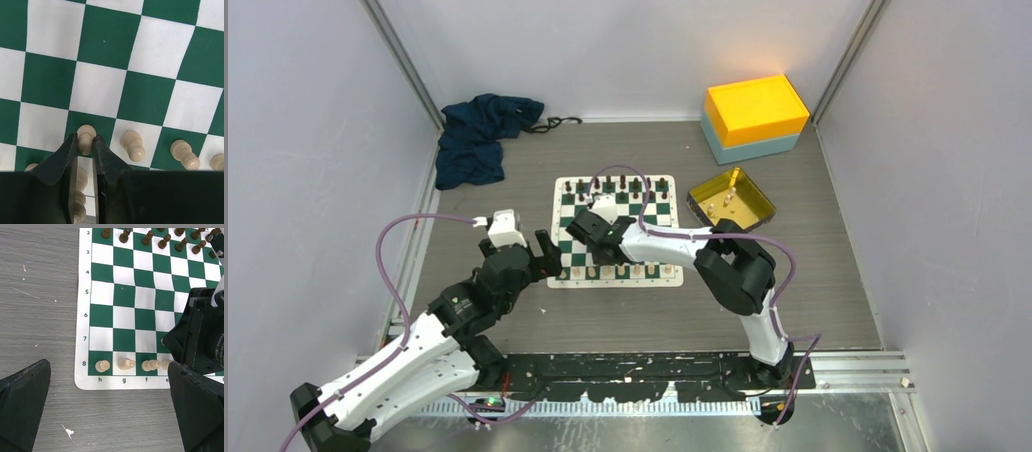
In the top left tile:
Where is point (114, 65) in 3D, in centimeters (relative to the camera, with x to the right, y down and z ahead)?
(0.1, -3.3, 14.6)

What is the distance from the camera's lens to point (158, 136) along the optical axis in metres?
0.165

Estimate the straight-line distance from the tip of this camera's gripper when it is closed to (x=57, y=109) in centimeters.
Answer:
3.0

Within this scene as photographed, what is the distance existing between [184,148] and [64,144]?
93mm

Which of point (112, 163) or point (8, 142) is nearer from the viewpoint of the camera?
point (112, 163)

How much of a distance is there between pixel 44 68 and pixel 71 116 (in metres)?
0.041

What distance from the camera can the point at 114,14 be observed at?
0.450 ft

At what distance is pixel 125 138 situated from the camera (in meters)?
0.158

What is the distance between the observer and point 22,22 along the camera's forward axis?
0.132 m

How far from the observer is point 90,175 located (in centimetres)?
16.8

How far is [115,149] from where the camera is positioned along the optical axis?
16.4 centimetres

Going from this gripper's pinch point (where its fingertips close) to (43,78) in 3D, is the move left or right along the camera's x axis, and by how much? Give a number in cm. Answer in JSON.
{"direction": "left", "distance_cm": 3.0}

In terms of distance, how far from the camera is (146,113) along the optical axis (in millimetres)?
159

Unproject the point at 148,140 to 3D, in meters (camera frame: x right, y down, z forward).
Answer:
(0.029, 0.023, 0.165)

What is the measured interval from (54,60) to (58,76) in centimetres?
1.1

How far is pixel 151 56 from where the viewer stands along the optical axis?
14.7 cm

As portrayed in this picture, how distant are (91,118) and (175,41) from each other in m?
0.081

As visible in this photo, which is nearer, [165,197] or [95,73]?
[165,197]

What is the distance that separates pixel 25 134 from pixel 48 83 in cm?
4.6

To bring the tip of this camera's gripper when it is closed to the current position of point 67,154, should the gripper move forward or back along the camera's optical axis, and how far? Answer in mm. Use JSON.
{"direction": "back", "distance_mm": 49}

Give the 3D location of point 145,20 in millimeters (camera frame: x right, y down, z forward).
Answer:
(22, -62, 140)

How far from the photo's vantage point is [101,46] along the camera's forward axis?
5.59 inches

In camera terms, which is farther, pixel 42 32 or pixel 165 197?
pixel 42 32

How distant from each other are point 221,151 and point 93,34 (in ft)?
0.451

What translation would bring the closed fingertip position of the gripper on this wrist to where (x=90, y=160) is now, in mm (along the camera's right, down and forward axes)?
(2, 20, 17)

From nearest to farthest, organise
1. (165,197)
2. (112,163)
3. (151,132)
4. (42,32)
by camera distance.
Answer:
(165,197), (112,163), (42,32), (151,132)

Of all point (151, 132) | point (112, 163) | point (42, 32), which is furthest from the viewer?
point (151, 132)
